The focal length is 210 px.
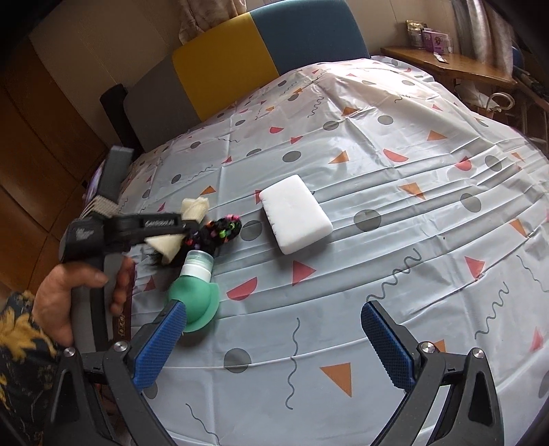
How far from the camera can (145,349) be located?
64mm

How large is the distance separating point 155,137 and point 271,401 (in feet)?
3.57

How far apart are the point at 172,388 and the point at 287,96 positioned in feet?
2.01

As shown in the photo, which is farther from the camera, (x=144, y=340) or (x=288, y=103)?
(x=288, y=103)

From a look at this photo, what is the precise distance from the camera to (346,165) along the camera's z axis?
263 millimetres

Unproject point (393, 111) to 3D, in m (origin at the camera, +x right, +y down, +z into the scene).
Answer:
(0.207, -0.220, 0.270)

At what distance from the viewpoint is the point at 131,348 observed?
0.06m

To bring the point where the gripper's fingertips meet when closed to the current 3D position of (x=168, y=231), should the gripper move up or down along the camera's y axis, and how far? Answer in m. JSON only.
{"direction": "up", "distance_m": 0.044}

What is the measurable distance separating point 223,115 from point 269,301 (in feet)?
2.38

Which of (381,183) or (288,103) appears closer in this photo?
(381,183)

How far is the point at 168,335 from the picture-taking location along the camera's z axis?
8.4 centimetres

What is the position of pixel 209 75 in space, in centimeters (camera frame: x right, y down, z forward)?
(-25.1, -64.8, 62.4)

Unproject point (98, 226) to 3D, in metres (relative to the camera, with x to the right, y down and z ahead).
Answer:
(-0.148, -0.010, 0.134)

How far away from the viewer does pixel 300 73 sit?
0.48 m

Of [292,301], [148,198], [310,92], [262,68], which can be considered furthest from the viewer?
[262,68]

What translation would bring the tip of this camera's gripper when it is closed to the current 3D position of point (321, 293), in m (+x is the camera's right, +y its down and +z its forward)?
(0.044, 0.014, 0.059)

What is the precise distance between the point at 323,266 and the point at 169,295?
0.559ft

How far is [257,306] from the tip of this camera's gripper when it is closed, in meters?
0.08

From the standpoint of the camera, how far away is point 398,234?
187mm

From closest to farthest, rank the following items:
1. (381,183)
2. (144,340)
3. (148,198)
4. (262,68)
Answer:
(144,340) < (381,183) < (148,198) < (262,68)

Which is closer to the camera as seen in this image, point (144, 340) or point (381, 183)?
point (144, 340)

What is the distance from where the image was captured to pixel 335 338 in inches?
6.31

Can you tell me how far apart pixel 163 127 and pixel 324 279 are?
98.5 centimetres

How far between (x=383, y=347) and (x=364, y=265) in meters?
0.12

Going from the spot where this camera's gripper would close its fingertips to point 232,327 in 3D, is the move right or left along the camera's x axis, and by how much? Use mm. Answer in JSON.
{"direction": "left", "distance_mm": 42}

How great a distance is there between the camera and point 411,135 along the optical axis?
0.24 m

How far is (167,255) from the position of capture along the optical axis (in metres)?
0.25
